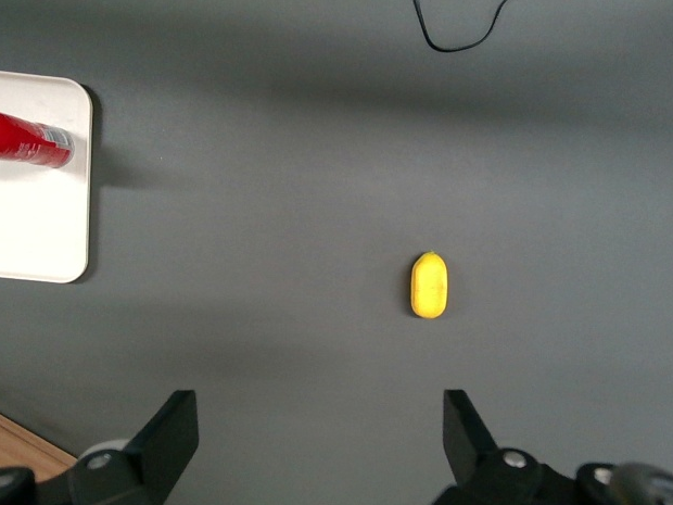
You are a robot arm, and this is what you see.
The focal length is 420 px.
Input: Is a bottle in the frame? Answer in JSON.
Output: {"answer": true}
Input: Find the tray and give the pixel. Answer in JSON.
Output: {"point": [54, 227]}
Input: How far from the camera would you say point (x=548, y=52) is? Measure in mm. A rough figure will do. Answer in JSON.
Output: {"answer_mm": 546}
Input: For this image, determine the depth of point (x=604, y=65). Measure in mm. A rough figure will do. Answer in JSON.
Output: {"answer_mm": 549}
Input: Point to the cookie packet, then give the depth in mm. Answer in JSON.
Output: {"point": null, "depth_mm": null}
